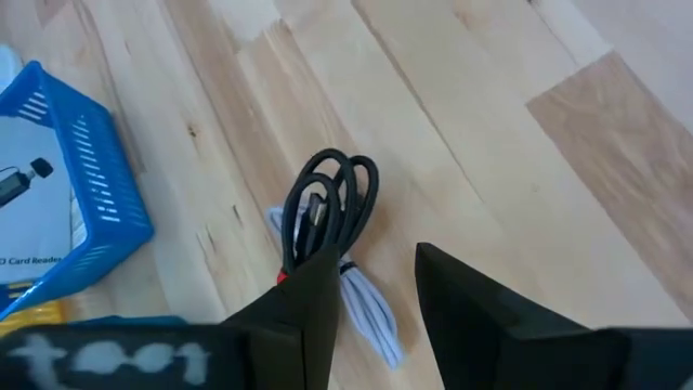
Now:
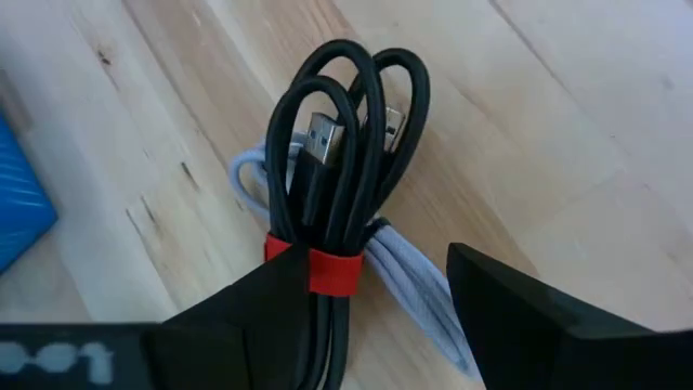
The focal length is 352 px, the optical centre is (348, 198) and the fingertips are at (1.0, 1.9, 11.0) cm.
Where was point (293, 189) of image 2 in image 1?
[299, 237]
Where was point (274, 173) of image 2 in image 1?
[286, 231]
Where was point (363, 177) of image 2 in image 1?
[341, 232]
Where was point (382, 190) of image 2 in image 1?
[350, 239]
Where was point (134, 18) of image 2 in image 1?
[213, 108]
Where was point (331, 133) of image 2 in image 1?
[319, 208]
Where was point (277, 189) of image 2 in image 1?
[287, 240]
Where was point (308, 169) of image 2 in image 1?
[304, 226]
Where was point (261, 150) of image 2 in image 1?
[281, 212]
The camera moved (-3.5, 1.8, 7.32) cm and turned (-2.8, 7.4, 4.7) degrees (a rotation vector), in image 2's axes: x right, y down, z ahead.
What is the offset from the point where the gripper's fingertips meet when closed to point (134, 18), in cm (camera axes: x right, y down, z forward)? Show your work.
Match in image 1: (213, 108)
Lens distortion: small
Corrected for the turn = (213, 108) rotated by (2.8, -7.4, -4.7) degrees = (147, 97)
Parallax in y = 97 − 18 = 79 px
Pixels from centre = 97 − 198 = -101 px
Depth = (focal length × move down − pixels from centre × move ahead) / parallax = (352 × 1.8 − (-101) × 7.32) / 79 = (633.6 − (-739.32)) / 79 = 1372.92 / 79 = 17.4 cm
Right of the camera ≈ -10.8 cm
Down from the camera ≈ -9.1 cm
Offset = (right, down, depth) − fingertips = (-10.8, -9.1, 17.4) − (1.0, 1.9, 11.0) = (-11.8, -11.0, 6.4) cm
Would closing now pinch that exact spot? no
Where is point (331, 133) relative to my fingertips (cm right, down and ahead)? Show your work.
Match in image 1: (319, 208)
Lens distortion: small
Corrected for the turn = (319, 208) rotated by (2.8, -7.4, -4.7) degrees = (273, 195)
Parallax in y = 195 − 133 = 62 px
Pixels from centre = 195 − 198 = -3 px
Depth = (focal length × move down − pixels from centre × move ahead) / parallax = (352 × 1.8 − (-3) × 7.32) / 62 = (633.6 − (-21.96)) / 62 = 655.56 / 62 = 10.6 cm
Right of the camera = (x − centre x) × depth / focal length = (331 − 348) × 10.6 / 352 = -0.5 cm
Down from the camera = (y − centre y) × depth / focal length = (133 − 198) × 10.6 / 352 = -2.0 cm
Offset = (right, down, depth) − fingertips = (-0.5, -2.0, 10.6) − (1.0, 1.9, 11.0) = (-1.5, -3.9, -0.4) cm
Would closing now pinch that exact spot? no
